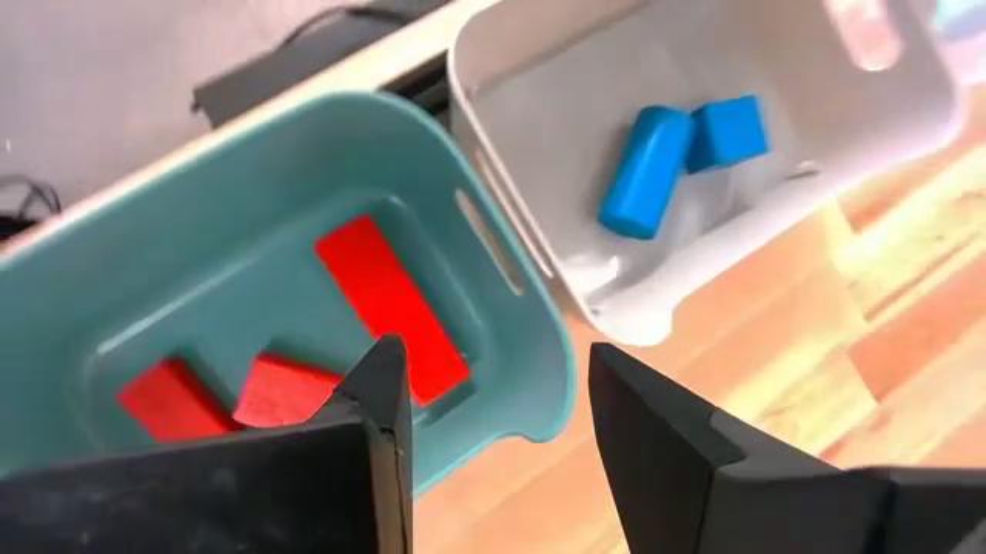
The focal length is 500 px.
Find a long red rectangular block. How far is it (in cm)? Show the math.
Position in the image: (361, 260)
Edges: (340, 230), (447, 390)
Size in pixels = √((447 - 340)² + (390 - 230)²) = 192 px
Physical size ≈ 8.9 cm
Distance from the camera = focal length × physical size / size in pixels = 500 × 8.9 / 192 = 23.2 cm
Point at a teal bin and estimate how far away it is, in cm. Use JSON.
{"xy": [173, 271], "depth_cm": 21.8}
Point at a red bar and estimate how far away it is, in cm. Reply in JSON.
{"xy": [165, 399], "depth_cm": 21.1}
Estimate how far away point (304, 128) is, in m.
0.18
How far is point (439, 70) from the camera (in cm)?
23.4
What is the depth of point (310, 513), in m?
0.04
